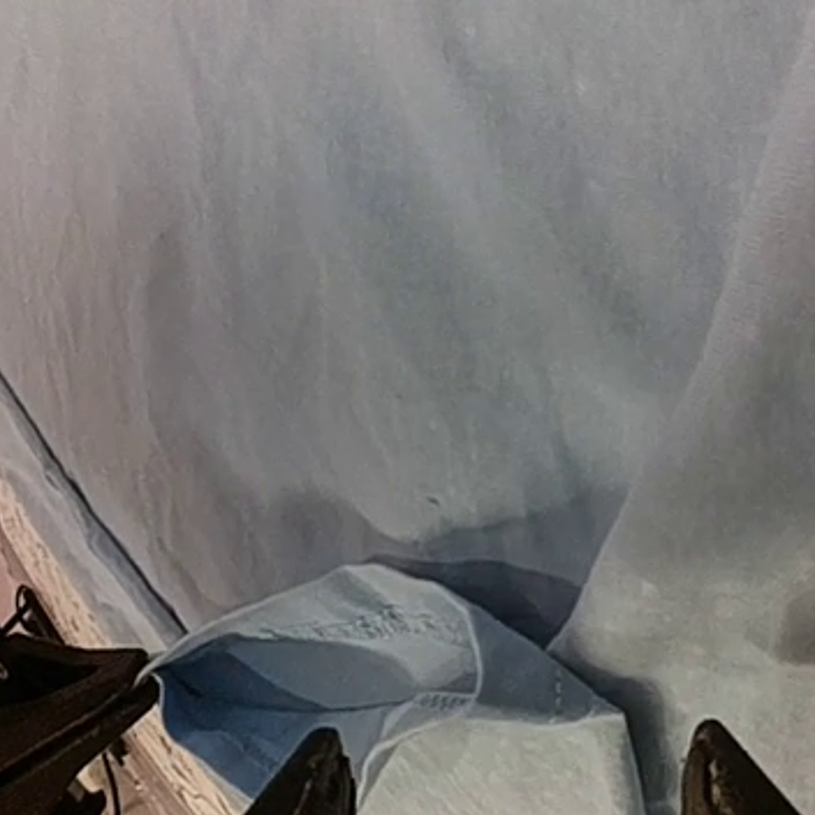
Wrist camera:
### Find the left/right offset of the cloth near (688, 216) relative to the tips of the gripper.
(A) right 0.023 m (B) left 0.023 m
(A)

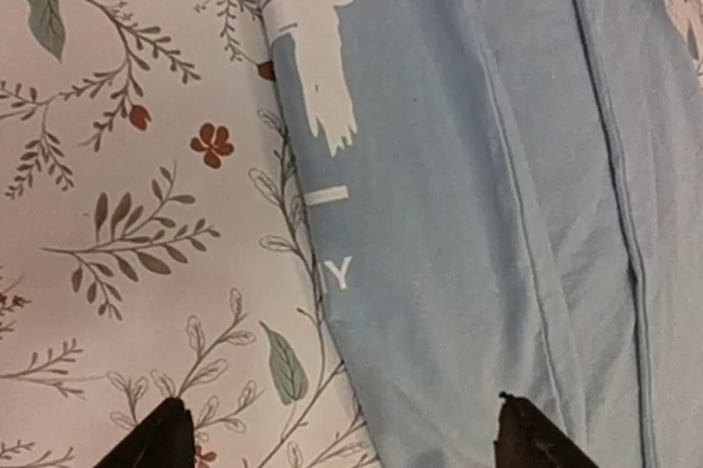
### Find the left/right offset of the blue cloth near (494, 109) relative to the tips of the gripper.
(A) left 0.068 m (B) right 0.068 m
(B)

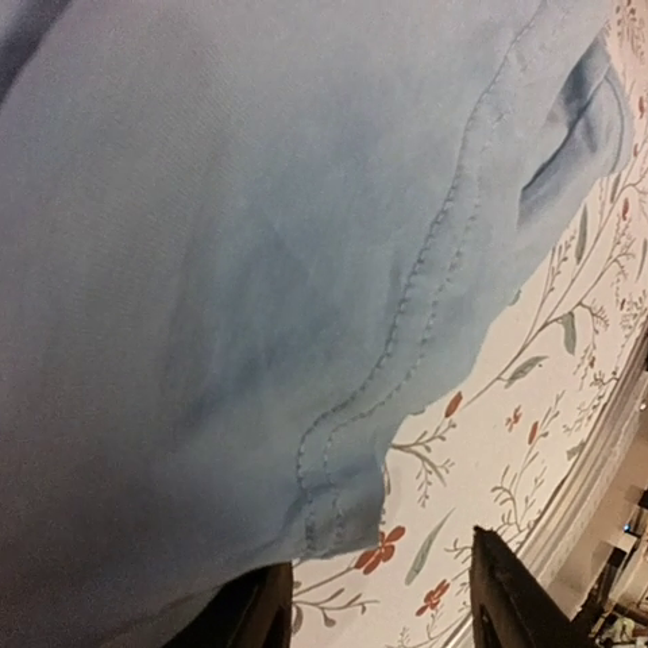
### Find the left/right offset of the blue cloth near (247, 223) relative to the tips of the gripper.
Left 0.019 m.

